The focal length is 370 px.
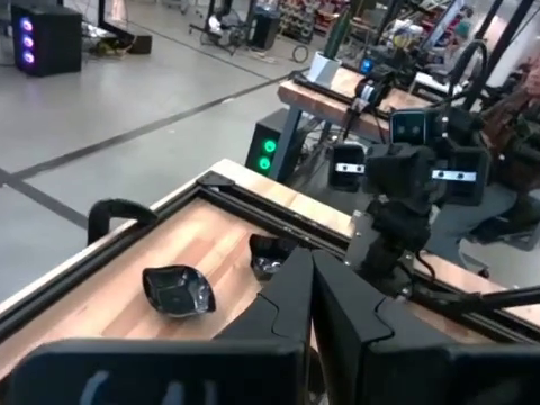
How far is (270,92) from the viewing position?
4468mm

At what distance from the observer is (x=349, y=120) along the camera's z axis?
61.55 inches

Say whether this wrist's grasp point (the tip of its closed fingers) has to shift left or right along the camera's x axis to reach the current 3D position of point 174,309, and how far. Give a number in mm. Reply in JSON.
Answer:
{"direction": "left", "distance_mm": 134}

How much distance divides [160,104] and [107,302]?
10.053 ft

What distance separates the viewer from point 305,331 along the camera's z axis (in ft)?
0.201

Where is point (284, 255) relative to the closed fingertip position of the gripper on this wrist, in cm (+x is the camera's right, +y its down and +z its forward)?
(1.0, 6.8, 48.8)

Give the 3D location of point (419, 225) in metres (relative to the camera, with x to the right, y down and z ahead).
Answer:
(0.234, 0.036, 0.564)

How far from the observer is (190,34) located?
18.105 ft

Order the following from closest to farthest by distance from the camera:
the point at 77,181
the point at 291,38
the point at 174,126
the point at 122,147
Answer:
the point at 77,181, the point at 122,147, the point at 174,126, the point at 291,38

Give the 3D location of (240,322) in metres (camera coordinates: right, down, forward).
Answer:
(-0.005, 0.021, 0.064)

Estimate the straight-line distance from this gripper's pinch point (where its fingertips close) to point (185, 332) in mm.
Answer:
397

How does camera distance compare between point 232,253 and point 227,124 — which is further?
point 227,124

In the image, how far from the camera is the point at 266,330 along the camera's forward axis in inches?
2.37

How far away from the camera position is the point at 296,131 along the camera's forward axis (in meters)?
1.789

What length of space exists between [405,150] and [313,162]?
91.57 inches

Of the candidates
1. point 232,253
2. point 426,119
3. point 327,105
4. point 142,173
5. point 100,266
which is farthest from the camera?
point 142,173

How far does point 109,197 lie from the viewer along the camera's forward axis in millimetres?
2014

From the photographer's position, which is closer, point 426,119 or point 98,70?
point 426,119

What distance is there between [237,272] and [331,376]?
0.500m

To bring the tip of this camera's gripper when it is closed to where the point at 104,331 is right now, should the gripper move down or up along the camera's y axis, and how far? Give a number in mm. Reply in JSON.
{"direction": "down", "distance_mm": 132}

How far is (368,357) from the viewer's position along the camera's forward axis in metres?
0.059

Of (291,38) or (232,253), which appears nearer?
(232,253)

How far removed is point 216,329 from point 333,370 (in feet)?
1.397

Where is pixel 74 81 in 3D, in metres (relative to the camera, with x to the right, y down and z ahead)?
(-1.665, -1.033, 3.158)

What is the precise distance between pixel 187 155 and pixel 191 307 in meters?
2.262

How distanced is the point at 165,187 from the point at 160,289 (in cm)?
183.4

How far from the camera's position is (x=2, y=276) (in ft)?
4.709
